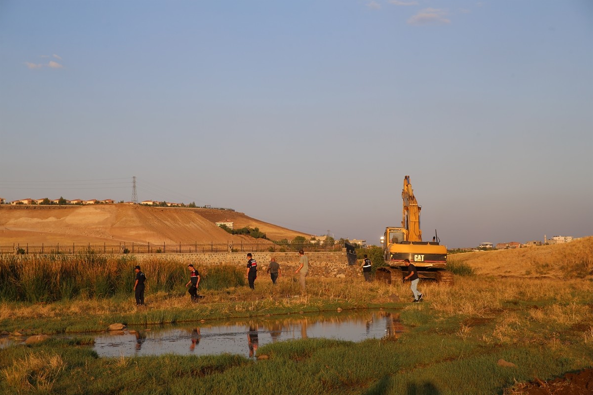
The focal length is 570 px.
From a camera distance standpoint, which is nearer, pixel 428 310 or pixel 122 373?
pixel 122 373

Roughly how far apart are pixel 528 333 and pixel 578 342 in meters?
1.31

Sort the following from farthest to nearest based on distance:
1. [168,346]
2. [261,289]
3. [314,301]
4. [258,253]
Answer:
[258,253], [261,289], [314,301], [168,346]

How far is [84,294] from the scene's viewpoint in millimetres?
21889

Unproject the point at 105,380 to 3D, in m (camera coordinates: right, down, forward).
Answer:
(-2.94, 2.83, 8.83)

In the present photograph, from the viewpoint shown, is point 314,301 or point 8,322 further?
point 314,301

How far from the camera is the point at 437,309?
1742cm

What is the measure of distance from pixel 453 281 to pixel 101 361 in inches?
806

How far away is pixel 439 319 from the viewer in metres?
15.5

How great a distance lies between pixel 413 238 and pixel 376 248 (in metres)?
25.3

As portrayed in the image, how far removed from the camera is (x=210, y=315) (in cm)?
1744

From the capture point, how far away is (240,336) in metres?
14.1

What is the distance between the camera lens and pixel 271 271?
84.2 ft

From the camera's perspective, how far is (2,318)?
1654cm

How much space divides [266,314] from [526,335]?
817 centimetres

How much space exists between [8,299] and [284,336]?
12161mm

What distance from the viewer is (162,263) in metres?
27.3

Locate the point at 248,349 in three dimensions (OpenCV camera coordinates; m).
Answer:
(-1.02, 3.23, 12.19)

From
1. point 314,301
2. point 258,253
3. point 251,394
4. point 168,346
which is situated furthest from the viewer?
point 258,253

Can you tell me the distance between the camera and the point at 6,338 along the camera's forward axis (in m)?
14.0

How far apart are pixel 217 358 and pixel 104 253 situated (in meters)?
36.3

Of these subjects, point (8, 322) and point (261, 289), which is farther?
point (261, 289)

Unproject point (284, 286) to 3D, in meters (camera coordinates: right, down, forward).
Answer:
(-0.51, 3.76, 24.20)
